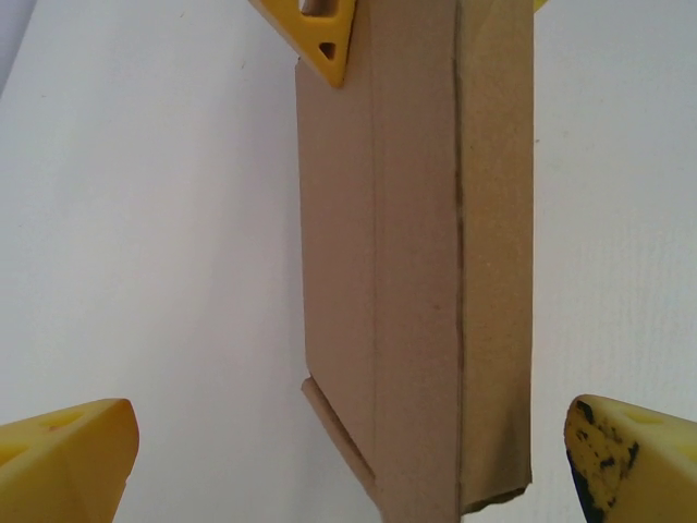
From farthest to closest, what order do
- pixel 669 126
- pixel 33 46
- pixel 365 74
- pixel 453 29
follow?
pixel 33 46, pixel 669 126, pixel 365 74, pixel 453 29

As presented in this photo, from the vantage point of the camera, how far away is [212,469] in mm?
254

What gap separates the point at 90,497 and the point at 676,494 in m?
0.10

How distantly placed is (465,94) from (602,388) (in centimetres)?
17.7

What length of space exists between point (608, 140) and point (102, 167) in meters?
0.37

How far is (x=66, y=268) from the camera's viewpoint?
34.6cm

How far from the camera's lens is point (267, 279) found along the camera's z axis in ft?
0.90

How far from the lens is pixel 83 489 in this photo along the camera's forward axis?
0.08 m

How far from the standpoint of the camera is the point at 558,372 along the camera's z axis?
0.662 feet

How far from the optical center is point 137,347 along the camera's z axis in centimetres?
29.9

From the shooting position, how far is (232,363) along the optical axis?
268 mm

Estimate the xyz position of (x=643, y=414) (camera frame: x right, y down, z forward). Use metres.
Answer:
(0.056, 0.028, 0.079)

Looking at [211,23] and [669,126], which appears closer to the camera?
[669,126]

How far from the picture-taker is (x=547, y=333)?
0.21 metres

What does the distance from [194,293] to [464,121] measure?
0.26m

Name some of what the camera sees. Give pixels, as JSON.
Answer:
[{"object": "box", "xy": [414, 272]}]

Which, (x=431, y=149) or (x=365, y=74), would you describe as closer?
(x=431, y=149)

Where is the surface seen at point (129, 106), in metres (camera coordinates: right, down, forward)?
(-0.189, -0.136, 0.371)
